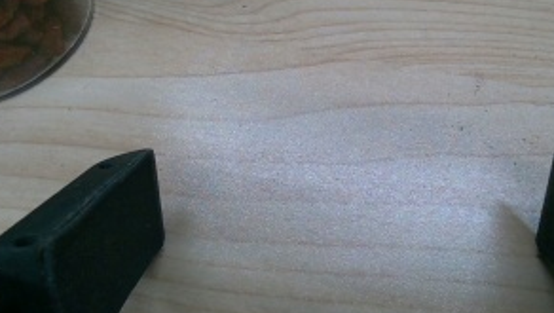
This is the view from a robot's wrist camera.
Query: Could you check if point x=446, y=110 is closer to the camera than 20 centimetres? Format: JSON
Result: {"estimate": true}
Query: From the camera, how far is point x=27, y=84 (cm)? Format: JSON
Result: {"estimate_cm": 12.3}
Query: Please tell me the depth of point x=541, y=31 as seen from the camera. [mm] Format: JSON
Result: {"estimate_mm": 119}
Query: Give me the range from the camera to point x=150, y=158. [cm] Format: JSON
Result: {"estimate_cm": 8.1}
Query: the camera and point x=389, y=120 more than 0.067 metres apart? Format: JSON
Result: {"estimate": true}
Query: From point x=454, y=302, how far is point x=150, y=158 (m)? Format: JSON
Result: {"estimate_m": 0.071}
